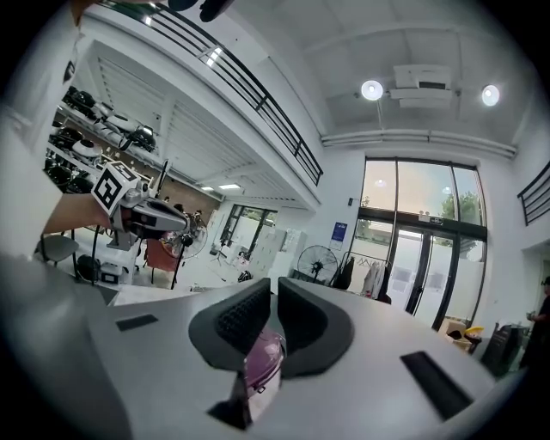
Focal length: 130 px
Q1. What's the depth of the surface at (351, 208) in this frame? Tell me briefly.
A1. Approximately 3.03 m.

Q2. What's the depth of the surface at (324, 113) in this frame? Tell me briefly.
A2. Approximately 3.42 m.

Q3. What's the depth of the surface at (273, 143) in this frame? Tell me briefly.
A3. Approximately 1.93 m.

